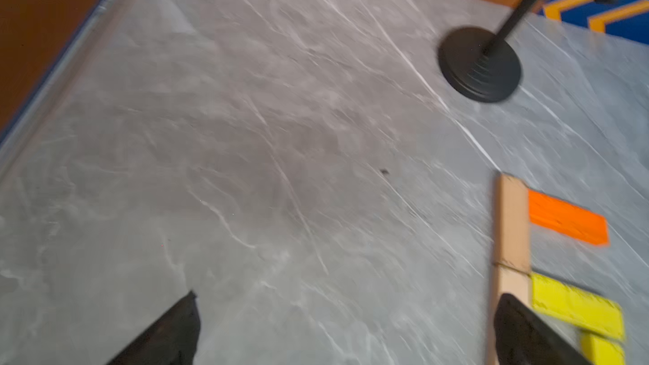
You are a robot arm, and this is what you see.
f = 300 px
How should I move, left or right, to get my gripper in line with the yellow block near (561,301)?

Right

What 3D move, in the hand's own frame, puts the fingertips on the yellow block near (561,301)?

Right 19.3 cm, down 15.8 cm, forward 12.0 cm

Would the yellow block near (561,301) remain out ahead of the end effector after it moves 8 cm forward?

Yes

